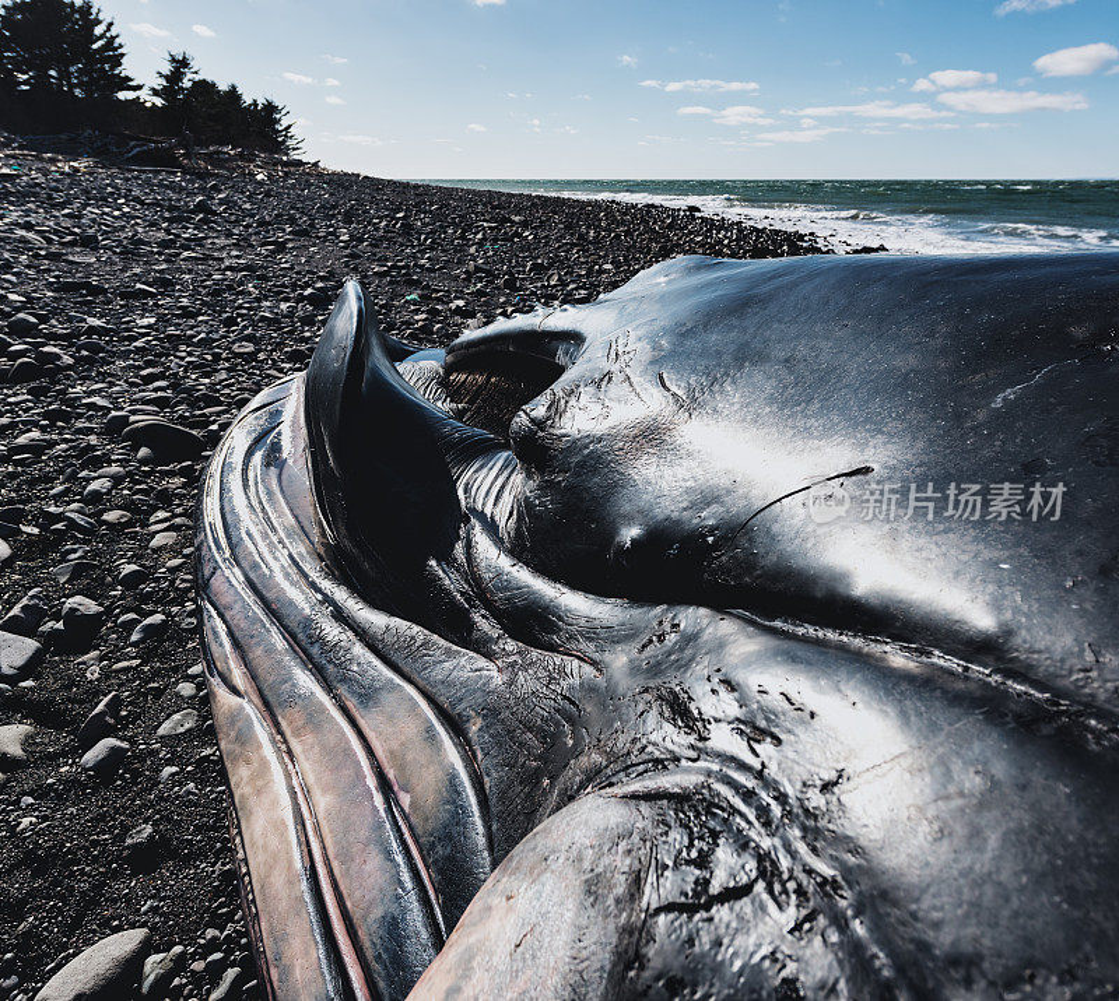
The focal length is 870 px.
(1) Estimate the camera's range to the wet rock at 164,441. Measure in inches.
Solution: The depth is 101.9 inches.
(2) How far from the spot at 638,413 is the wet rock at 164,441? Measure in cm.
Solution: The distance is about 188.1 centimeters.
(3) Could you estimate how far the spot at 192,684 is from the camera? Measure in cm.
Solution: Roughly 172.9 centimeters from the viewpoint.
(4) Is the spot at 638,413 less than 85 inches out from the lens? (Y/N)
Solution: Y
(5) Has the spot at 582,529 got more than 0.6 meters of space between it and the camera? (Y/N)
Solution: Y
